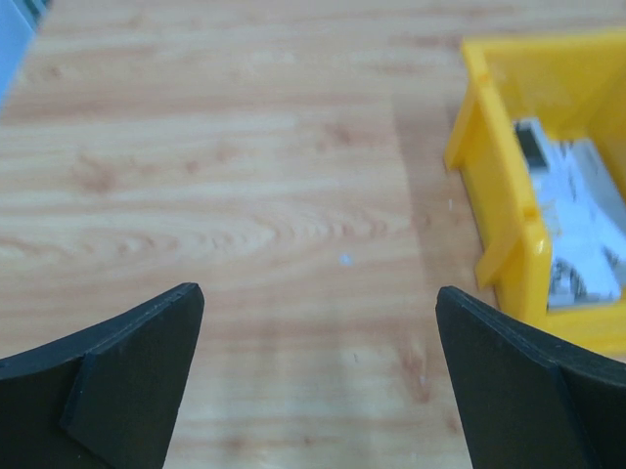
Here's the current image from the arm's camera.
the spot at x=226, y=263 camera depth (metres): 0.272
the spot at x=265, y=331 depth from viewpoint (metres): 0.248
est. distance the spot at x=265, y=331 to the spot at x=104, y=126 (metres): 0.222
the spot at x=411, y=140 / the spot at x=87, y=104 distance (metres): 0.269
camera depth of the spot at x=411, y=140 (metres): 0.314
